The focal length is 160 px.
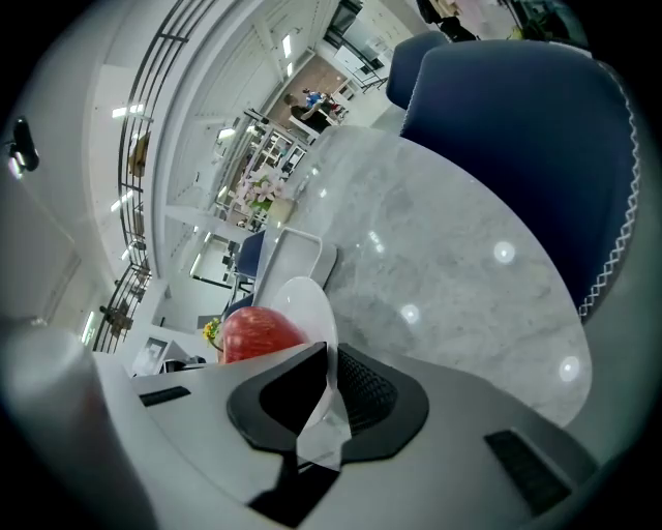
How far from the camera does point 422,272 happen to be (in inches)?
5.57

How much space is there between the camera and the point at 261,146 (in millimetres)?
1886

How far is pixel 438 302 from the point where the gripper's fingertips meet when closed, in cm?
10.4

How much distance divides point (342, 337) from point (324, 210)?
27.4cm

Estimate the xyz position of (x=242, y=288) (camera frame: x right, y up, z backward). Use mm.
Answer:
(-1389, -292, -2218)

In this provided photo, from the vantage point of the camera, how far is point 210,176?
6.382 ft

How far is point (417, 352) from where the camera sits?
0.120 meters

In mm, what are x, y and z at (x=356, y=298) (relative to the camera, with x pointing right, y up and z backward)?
(30, -37, -194)

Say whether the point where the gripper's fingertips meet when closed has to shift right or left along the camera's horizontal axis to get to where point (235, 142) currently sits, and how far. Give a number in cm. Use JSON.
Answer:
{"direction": "left", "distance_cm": 155.7}

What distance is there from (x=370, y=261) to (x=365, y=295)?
44mm

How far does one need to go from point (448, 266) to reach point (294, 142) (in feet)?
9.148

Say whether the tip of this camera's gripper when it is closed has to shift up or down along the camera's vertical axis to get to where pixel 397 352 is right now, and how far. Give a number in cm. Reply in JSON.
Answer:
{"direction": "down", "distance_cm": 2.7}

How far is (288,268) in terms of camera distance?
0.372 m

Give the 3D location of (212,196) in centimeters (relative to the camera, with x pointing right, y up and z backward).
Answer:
(-227.5, 139.1, -238.6)

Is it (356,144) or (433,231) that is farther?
(356,144)

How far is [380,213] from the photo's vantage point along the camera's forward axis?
0.209 metres

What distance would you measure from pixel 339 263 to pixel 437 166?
0.191m

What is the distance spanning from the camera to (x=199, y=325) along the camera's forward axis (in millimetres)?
1122

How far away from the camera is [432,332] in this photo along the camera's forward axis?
11.7cm

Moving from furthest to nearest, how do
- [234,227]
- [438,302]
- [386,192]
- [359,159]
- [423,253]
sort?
[234,227] → [359,159] → [386,192] → [423,253] → [438,302]

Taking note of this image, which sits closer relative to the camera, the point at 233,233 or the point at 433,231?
the point at 433,231

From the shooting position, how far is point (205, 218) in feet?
7.983

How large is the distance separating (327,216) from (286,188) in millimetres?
281

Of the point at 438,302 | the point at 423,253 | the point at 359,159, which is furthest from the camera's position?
the point at 359,159

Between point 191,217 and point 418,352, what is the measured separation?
3673 mm

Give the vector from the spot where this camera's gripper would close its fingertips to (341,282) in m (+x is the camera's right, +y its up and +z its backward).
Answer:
(0.020, 0.035, -0.117)

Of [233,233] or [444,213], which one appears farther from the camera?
[233,233]
